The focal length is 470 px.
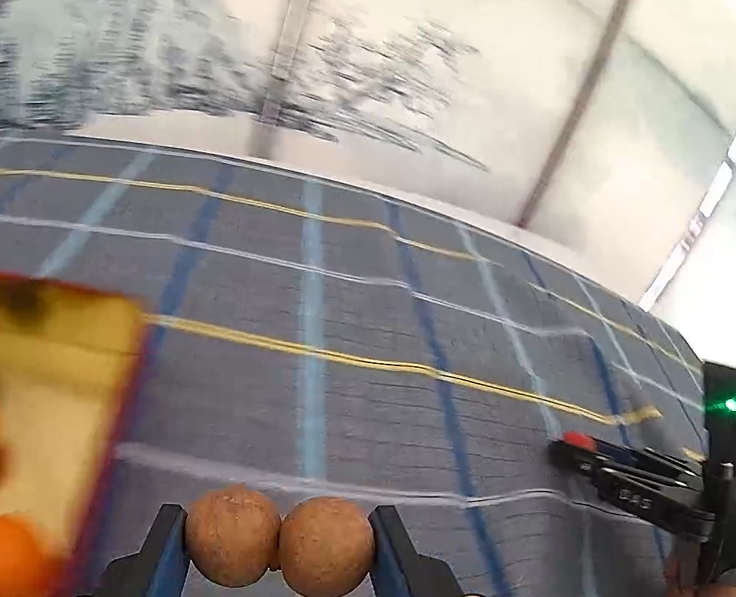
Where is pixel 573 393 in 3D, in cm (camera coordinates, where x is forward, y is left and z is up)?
(42.0, -20.0, -8.1)

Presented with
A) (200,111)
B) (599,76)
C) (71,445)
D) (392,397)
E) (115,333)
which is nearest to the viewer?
(71,445)

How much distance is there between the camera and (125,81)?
59.4 cm

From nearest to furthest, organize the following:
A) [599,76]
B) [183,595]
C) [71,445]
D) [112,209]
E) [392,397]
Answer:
1. [183,595]
2. [71,445]
3. [392,397]
4. [112,209]
5. [599,76]

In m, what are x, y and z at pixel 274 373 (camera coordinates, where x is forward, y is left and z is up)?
(0.301, 0.061, -0.048)

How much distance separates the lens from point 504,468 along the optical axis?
30.6 centimetres

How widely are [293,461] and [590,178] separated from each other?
83.9 centimetres

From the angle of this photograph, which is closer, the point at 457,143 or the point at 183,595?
the point at 183,595

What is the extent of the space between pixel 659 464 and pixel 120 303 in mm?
384

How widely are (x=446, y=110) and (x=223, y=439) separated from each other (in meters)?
0.672

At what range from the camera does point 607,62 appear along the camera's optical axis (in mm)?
703

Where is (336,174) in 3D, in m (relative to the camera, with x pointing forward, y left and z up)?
(0.782, 0.046, 0.210)

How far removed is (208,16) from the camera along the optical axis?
1.898 ft

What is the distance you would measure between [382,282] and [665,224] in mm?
856

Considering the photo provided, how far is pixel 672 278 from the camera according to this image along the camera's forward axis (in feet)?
3.426

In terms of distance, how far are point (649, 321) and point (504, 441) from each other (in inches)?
21.43

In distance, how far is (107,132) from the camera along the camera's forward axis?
0.629 meters

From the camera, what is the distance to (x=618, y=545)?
0.289m

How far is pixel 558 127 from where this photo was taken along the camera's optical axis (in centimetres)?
77.7

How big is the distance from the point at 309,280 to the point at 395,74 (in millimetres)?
466

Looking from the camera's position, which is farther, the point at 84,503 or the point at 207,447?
the point at 207,447

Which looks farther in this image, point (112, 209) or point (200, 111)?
point (200, 111)

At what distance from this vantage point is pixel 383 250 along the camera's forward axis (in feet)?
1.638
